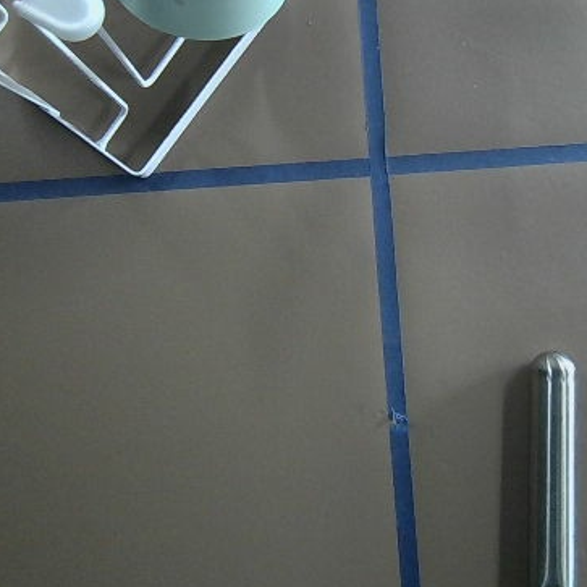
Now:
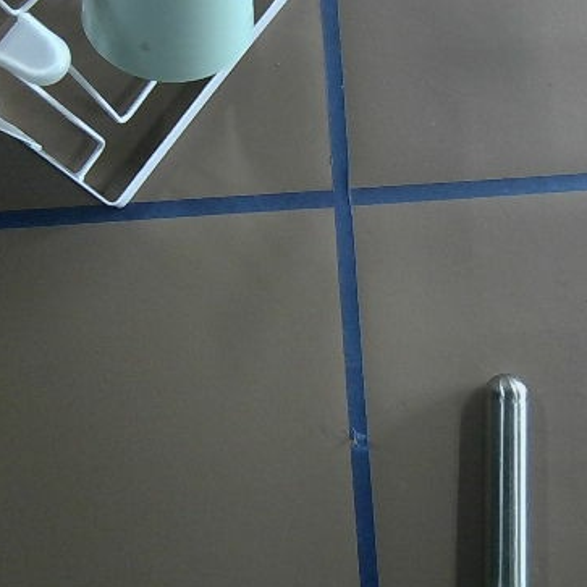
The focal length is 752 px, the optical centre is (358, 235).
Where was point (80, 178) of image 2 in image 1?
[101, 146]
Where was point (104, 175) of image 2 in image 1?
[127, 143]
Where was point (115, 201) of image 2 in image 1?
[139, 170]
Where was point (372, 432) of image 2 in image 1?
[412, 412]
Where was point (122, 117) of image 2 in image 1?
[146, 80]
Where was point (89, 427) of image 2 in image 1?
[116, 408]
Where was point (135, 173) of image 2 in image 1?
[160, 141]
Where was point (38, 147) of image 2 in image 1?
[56, 114]
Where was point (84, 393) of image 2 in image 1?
[110, 373]
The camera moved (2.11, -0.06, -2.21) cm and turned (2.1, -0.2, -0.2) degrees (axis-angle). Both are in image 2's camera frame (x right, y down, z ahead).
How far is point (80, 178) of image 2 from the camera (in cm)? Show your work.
Match in image 1: (101, 146)
Lens distortion: small
With the camera's turn undone = (101, 146) rotated by (-2.1, 0.2, 0.2) degrees = (105, 173)
Parallax in x = 105 − 80 = 25 px
Pixels from centre = 105 − 358 = -253 px
Depth = (focal length × move right − pixels from centre × move ahead) ÷ parallax = (752 × 2.11 − (-253) × (-2.21)) ÷ 25 = (1586.72 − 559.13) ÷ 25 = 1027.59 ÷ 25 = 41.1 cm
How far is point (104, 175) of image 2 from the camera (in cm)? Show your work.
Match in image 1: (127, 143)
Lens distortion: small
With the camera's turn undone = (127, 143) rotated by (-2.1, 0.2, 0.2) degrees = (131, 170)
Parallax in x = 131 − 104 = 27 px
Pixels from centre = 131 − 358 = -227 px
Depth = (focal length × move right − pixels from centre × move ahead) ÷ parallax = (752 × 2.11 − (-227) × (-2.21)) ÷ 27 = (1586.72 − 501.67) ÷ 27 = 1085.05 ÷ 27 = 40.2 cm
